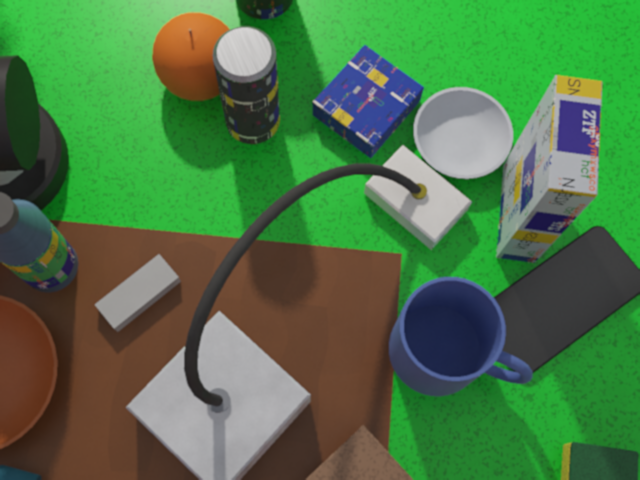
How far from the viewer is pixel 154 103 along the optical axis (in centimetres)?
84.8

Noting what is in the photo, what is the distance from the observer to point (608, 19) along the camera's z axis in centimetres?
88.6

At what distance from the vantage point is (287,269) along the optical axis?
0.798 meters

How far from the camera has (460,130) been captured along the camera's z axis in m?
0.841

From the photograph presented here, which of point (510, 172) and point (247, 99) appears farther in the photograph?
point (510, 172)

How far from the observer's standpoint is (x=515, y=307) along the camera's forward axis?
78.4 cm

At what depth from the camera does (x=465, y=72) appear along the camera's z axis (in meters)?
0.865

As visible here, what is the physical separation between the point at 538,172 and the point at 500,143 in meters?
0.159

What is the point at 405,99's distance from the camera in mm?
821

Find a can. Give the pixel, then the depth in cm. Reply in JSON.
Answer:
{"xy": [248, 83], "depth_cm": 71.4}

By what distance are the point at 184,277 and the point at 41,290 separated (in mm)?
129

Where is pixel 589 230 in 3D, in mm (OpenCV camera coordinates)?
(253, -9, 808)

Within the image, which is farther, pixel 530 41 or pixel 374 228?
pixel 530 41

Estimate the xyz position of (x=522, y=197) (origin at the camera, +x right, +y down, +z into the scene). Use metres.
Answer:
(0.170, -0.036, 0.723)

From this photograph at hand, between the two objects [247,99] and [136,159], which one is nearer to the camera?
[247,99]

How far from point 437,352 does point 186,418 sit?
0.755 feet

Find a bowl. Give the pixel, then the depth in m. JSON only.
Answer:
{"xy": [463, 132], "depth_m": 0.840}

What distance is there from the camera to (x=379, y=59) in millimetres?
833

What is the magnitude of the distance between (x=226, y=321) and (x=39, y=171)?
227mm
